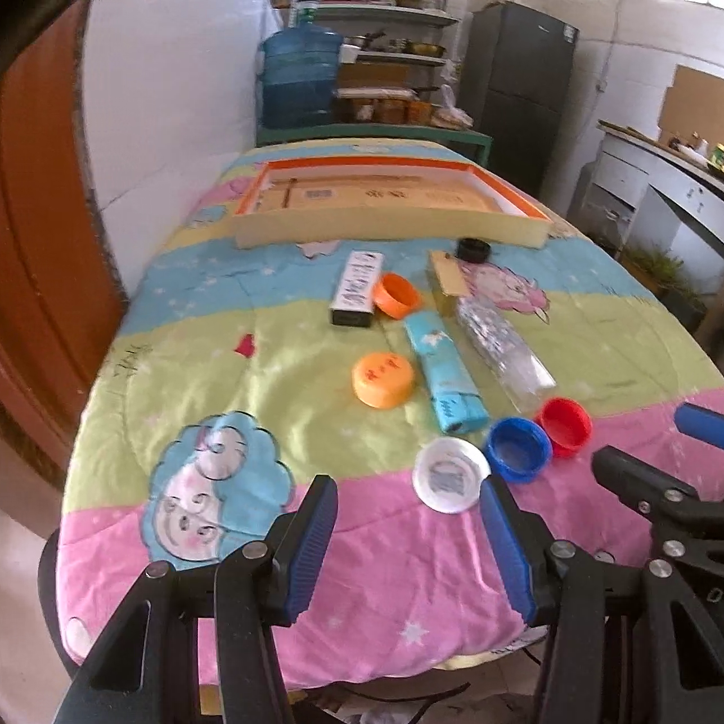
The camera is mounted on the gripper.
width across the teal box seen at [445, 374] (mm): 22
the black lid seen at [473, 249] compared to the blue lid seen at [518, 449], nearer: blue lid
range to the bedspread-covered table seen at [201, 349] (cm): 18
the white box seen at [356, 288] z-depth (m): 0.21
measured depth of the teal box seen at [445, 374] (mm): 172
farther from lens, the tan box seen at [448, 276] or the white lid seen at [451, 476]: tan box
